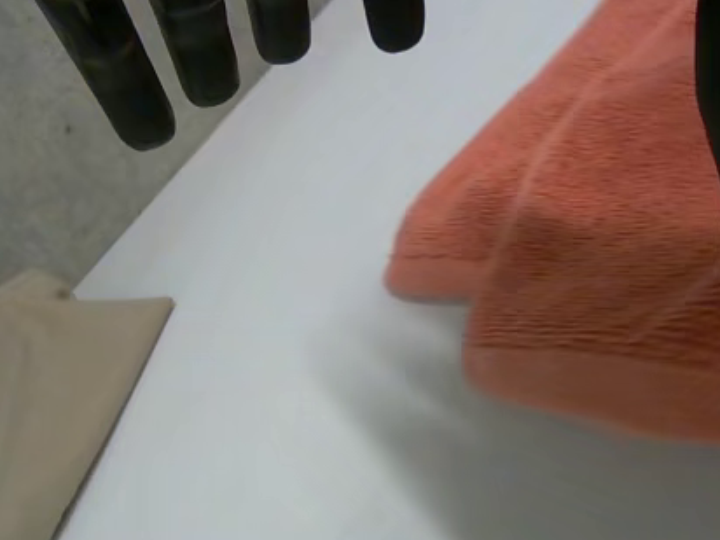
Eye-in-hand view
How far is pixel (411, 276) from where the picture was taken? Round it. approximately 0.28 m
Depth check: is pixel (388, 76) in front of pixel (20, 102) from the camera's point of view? yes
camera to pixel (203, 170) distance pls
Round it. approximately 0.63 m
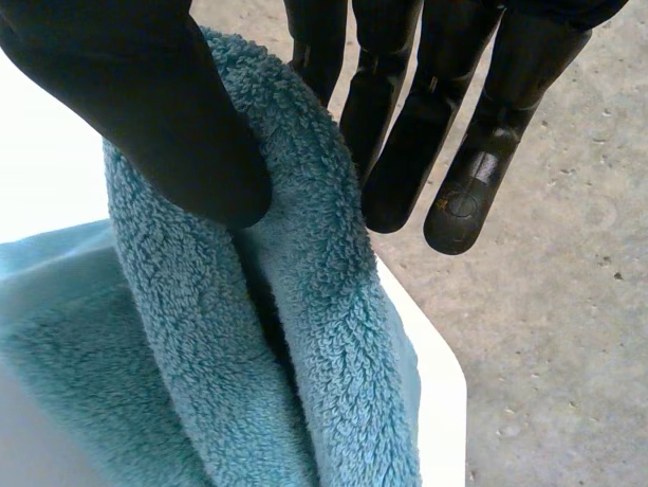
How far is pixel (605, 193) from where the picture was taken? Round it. approximately 0.45 m
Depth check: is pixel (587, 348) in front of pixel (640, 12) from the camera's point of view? no
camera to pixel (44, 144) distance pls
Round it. approximately 0.23 m
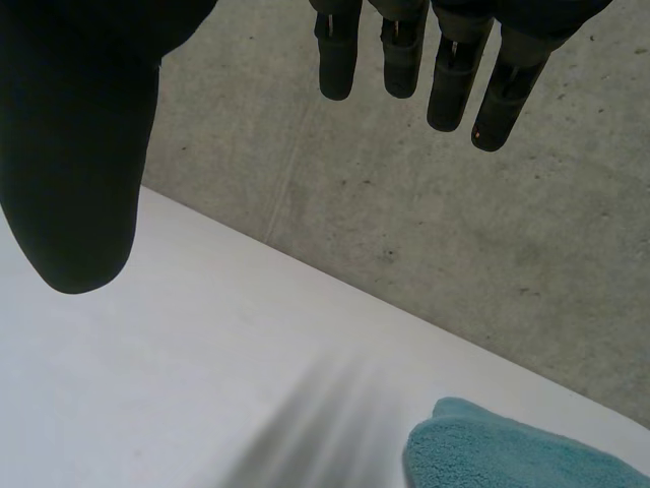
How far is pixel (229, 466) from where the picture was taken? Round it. approximately 0.26 m
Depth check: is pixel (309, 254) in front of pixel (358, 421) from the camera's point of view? no
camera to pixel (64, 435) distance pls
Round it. approximately 0.24 m
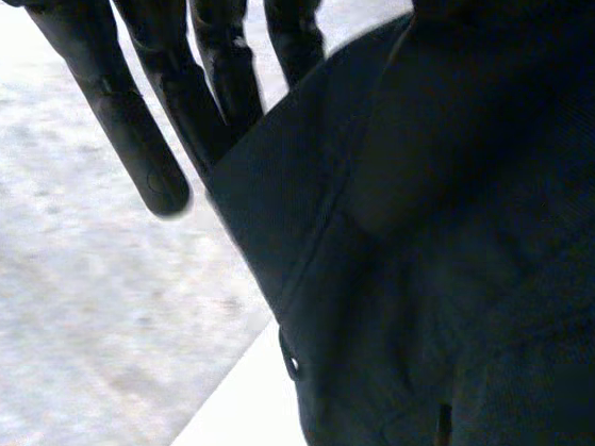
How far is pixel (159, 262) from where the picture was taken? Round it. approximately 0.63 m
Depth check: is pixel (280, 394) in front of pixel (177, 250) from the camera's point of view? yes
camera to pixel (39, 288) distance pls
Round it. approximately 0.54 m
